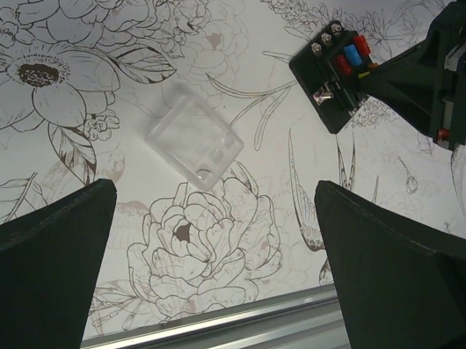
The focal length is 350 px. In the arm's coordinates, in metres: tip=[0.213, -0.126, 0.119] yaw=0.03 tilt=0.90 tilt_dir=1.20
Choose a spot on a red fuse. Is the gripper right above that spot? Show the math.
Red fuse: pixel (360, 42)
Spot straight below the gripper: (140, 159)
Gap right in the picture ~ 0.192 m
Gap up in the picture ~ 0.098 m
Picture right, in the arm's axes = (cos(yaw), sin(yaw)) = (cos(0.03), sin(0.03)) = (1.000, 0.030)
Picture up, in the arm's axes = (-sin(yaw), cos(yaw)) = (-0.030, 1.000)
Move = gap right * picture right + gap up * picture up = 0.192 * (1.000, 0.030) + 0.098 * (-0.030, 1.000) = (0.189, 0.104) m
New position = tip + move = (0.213, -0.126) + (0.189, 0.104) = (0.402, -0.022) m
Distance to move = sqrt(0.189**2 + 0.104**2) = 0.216 m
Lined up (within 0.02 m)? 0.216 >= 0.02, so no
